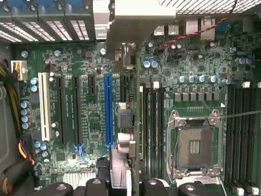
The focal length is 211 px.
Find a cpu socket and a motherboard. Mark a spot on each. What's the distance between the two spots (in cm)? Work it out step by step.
Cpu socket: at (194, 147), depth ≈ 28.7 cm
Motherboard: at (87, 128), depth ≈ 28.1 cm
Difference across the image ≈ 14.9 cm
Depth difference = 28.7 − 28.1 = 0.6 cm
Distance = √(difference across the image² + depth difference²) = √(14.9² + 0.6²) = 14.9 cm
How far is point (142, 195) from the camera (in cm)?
10.9
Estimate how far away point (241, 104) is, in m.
0.28
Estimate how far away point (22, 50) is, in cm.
26.9
